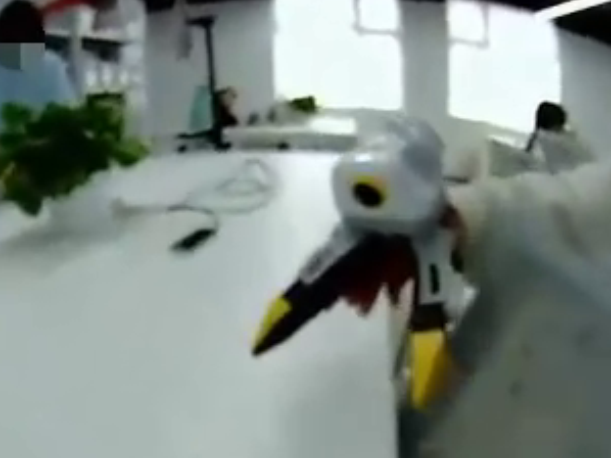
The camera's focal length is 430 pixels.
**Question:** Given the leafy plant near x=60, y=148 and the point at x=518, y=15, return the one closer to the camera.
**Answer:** the leafy plant near x=60, y=148

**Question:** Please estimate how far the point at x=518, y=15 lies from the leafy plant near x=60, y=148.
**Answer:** approx. 19 feet

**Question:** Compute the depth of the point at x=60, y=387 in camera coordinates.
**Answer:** approx. 1 foot

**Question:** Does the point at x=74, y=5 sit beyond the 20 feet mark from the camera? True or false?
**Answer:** false

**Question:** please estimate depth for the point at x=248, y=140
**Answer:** approx. 12 feet

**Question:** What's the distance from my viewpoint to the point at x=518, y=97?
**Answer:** approx. 16 feet

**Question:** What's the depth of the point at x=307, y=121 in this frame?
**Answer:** approx. 15 feet

